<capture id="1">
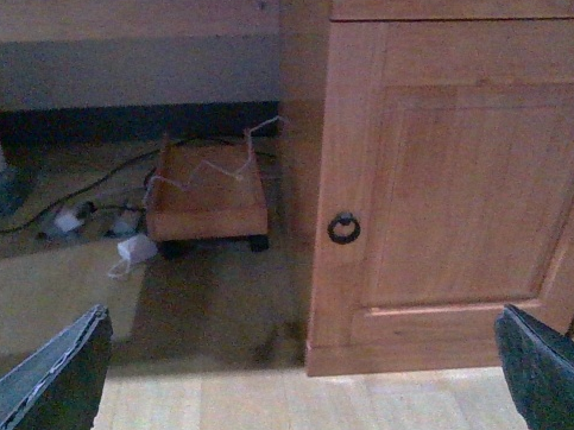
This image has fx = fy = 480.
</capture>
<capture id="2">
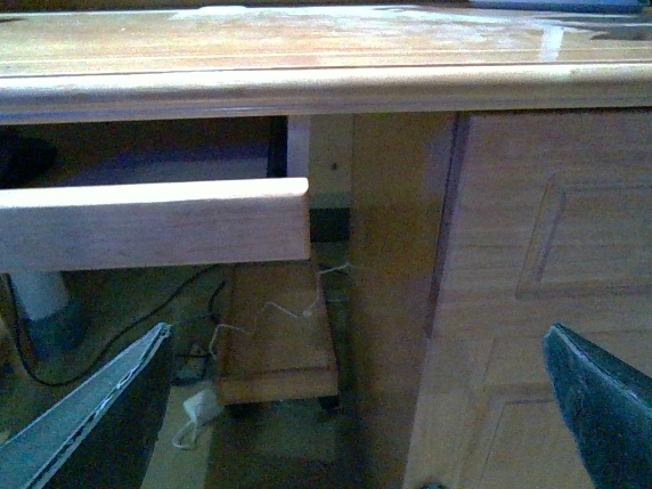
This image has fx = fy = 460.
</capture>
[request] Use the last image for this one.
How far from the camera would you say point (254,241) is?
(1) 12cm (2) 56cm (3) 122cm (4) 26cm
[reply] (4) 26cm
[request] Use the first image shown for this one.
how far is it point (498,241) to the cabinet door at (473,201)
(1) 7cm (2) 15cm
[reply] (1) 7cm
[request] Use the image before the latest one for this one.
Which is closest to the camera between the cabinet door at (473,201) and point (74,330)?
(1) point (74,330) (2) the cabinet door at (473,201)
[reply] (1) point (74,330)
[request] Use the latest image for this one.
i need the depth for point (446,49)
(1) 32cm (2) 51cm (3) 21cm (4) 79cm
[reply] (1) 32cm
